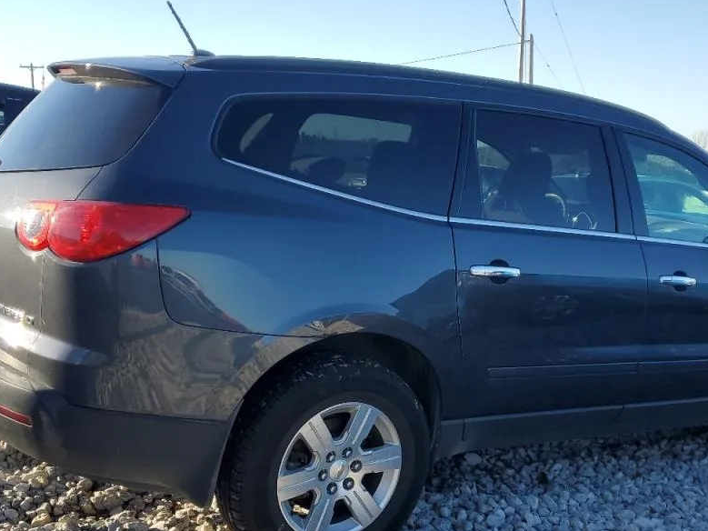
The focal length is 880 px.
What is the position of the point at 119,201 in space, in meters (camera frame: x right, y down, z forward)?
(-0.75, -0.20, 2.86)

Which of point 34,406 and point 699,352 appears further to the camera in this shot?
point 699,352

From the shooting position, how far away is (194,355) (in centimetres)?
291

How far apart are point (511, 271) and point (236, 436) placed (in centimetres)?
129

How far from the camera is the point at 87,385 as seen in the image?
2.86 meters

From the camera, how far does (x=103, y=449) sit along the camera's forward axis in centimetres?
292

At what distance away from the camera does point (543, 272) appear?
144 inches

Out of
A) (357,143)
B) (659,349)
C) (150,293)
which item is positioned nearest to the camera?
(150,293)

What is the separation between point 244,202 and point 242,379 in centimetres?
60

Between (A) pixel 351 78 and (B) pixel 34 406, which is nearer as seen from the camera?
(B) pixel 34 406

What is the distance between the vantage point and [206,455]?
9.82 feet

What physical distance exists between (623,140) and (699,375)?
1233mm

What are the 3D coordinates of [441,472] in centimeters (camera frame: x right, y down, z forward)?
(44, 103, 431)

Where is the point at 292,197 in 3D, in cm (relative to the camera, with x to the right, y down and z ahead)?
(-22, -24, 312)

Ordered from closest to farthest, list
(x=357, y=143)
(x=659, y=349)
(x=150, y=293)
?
(x=150, y=293), (x=357, y=143), (x=659, y=349)

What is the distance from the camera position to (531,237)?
368 cm

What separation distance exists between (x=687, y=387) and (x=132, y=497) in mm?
2702

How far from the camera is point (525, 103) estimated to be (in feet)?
12.8

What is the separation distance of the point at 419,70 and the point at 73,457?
2.03 metres

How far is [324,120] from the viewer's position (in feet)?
11.0

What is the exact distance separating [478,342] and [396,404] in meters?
0.46

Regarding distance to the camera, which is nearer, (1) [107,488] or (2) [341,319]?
(2) [341,319]

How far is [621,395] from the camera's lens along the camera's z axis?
160 inches
